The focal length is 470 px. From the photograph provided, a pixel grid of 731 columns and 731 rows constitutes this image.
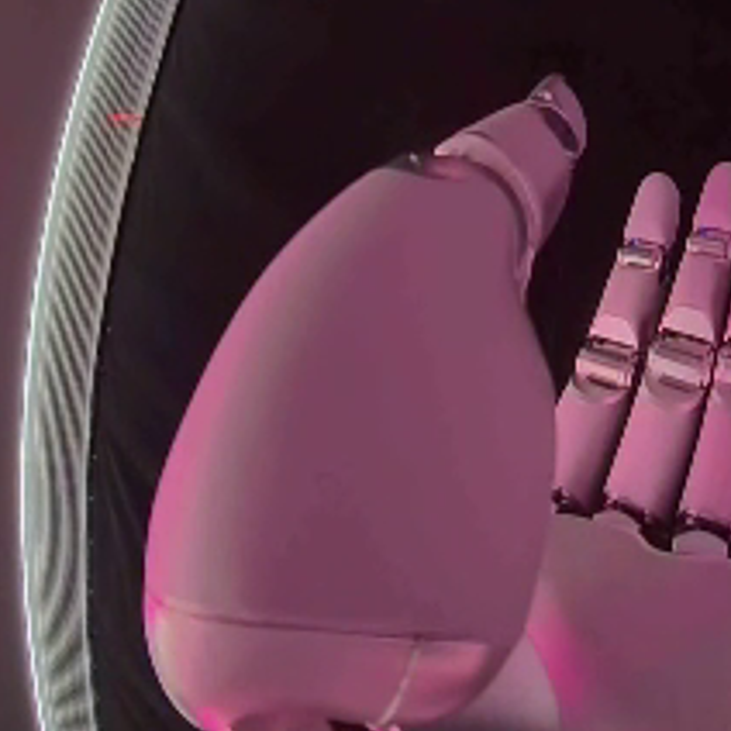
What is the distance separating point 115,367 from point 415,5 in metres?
1.071

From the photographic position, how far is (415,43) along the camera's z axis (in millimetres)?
694

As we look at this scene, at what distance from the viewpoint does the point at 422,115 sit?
2.223ft

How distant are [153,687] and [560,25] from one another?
147.2 cm

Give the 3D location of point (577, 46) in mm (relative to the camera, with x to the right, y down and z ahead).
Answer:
(282, -351, 526)

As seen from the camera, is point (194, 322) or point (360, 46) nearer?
point (360, 46)

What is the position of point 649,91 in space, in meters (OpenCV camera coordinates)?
(0.356, -0.276, 0.468)

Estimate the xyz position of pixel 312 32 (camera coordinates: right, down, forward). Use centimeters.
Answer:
(-13.4, -52.5, 85.0)

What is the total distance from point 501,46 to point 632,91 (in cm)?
21.2

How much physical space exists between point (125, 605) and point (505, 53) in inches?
54.32

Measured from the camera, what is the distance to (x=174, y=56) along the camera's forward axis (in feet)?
3.939

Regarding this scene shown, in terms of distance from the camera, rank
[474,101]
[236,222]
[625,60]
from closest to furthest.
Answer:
[625,60]
[474,101]
[236,222]

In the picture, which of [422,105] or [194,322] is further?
[194,322]

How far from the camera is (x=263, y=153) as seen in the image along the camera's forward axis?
0.907 meters

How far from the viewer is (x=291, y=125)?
86.1cm

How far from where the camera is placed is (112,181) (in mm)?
1236

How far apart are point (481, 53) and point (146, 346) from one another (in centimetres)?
95.3

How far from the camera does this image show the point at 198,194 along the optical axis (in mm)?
1041

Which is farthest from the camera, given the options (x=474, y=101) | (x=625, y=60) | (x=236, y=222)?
(x=236, y=222)

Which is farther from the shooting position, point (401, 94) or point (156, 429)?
point (156, 429)

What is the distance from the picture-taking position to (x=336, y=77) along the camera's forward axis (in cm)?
79.7

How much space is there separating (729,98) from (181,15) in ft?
4.684

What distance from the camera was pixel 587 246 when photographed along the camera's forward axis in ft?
1.710
